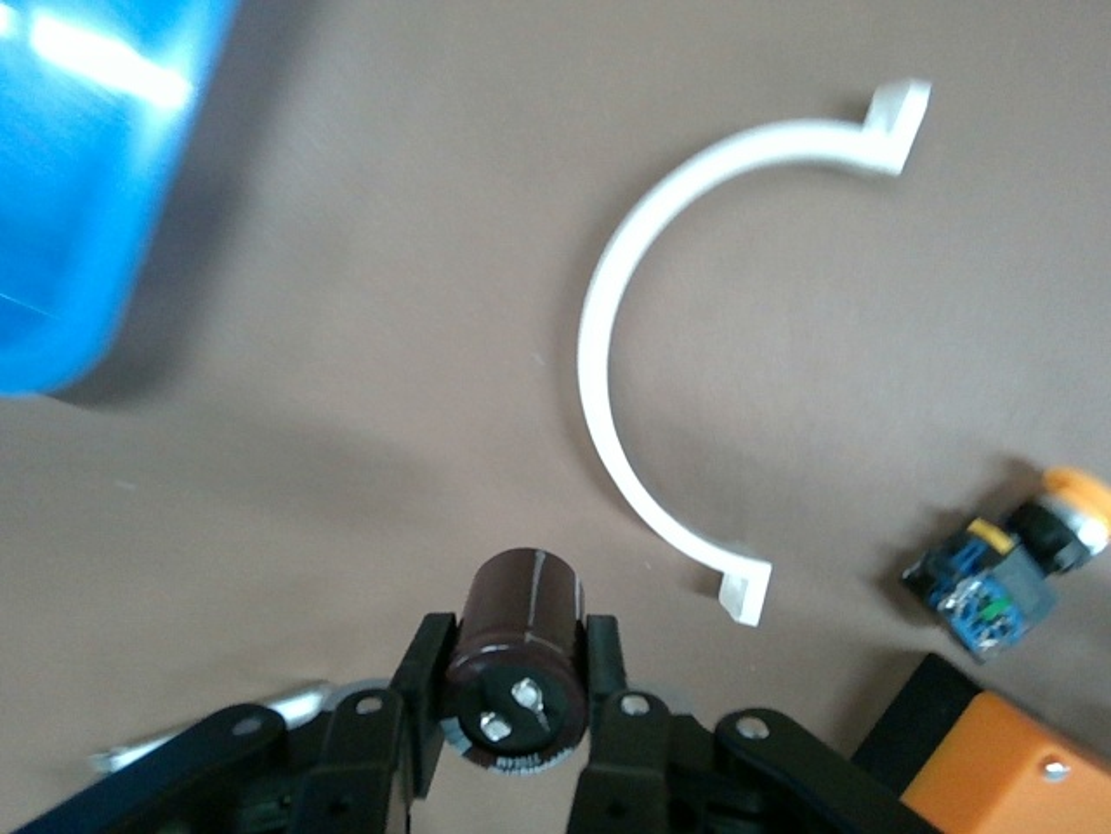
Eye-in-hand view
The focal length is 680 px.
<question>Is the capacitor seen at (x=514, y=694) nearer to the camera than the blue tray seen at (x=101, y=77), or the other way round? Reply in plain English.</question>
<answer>That would be the capacitor.</answer>
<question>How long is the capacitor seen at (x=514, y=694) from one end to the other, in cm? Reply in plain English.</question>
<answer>Around 5.0 cm, longest side.</answer>
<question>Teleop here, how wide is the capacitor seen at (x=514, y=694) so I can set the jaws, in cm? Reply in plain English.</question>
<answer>roughly 2.6 cm</answer>
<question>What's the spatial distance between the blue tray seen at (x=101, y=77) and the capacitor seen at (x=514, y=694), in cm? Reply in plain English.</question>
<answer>Around 23.8 cm, point to point.</answer>
